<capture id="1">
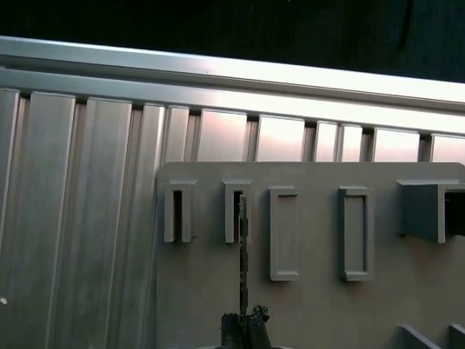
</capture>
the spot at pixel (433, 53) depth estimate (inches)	42.2
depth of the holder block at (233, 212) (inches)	8.2
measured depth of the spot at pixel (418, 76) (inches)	41.9
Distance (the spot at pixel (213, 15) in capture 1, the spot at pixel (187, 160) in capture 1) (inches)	36.9
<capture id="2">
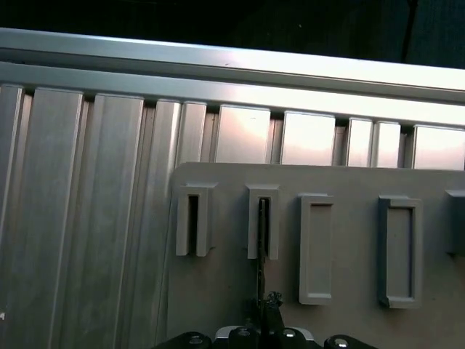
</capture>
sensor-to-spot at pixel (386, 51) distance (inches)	38.3
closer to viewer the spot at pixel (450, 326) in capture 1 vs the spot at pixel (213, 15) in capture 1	spot at pixel (450, 326) in capture 1
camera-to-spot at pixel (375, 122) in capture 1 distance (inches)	9.4
